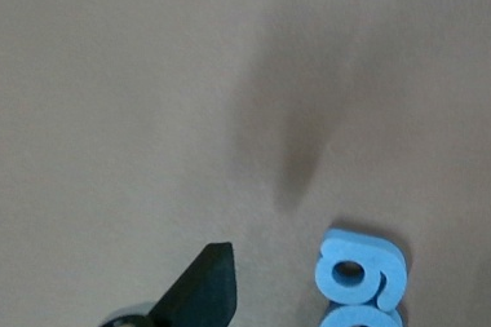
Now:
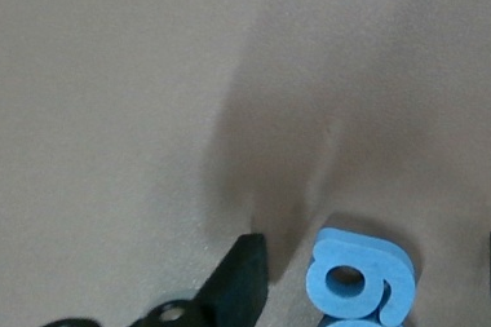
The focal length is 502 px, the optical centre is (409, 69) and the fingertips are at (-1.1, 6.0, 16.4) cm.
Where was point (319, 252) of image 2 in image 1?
[326, 250]
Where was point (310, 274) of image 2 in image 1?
[319, 268]
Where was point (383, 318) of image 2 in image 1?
[380, 303]
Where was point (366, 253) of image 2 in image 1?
[365, 250]
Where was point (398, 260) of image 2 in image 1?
[392, 255]
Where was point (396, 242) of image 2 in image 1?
[390, 240]
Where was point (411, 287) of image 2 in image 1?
[403, 277]
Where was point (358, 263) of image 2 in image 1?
[359, 258]
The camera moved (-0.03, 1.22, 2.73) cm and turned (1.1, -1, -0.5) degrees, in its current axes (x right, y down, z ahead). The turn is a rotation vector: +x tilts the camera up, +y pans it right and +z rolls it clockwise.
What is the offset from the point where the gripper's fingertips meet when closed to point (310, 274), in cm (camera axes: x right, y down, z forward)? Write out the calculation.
In image 1: (319, 268)
Lens distortion: small, but the point shifts too little to triangulate reliably
Depth: about 14.8 cm
Right of the camera = (x - centre x) * depth / focal length = (310 - 409) * 14.8 / 502 = -2.9 cm
Down from the camera = (y - centre y) * depth / focal length = (274 - 69) * 14.8 / 502 = 6.0 cm
From the fingertips = (right, down, depth) - fingertips = (-2.9, 6.0, 14.8) - (-1.1, 6.0, 16.4) = (-1.8, 0.0, -1.6) cm
If I closed now, would that point be between the fingertips? yes
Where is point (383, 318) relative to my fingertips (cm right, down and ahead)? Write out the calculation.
In image 1: (380, 303)
Lens distortion: small
Corrected for the turn = (380, 303) rotated by (-1.1, 1, 0.5) degrees = (386, 314)
Shift in y = 314 - 318 = -4 px, too small to triangulate
Depth: about 15.0 cm
Right of the camera = (x - centre x) * depth / focal length = (383 - 409) * 15.0 / 502 = -0.8 cm
Down from the camera = (y - centre y) * depth / focal length = (318 - 69) * 15.0 / 502 = 7.4 cm
From the fingertips = (right, down, depth) - fingertips = (-0.8, 7.4, 15.0) - (-1.1, 6.0, 16.4) = (0.3, 1.4, -1.4) cm
If I closed now, would that point be between the fingertips? maybe
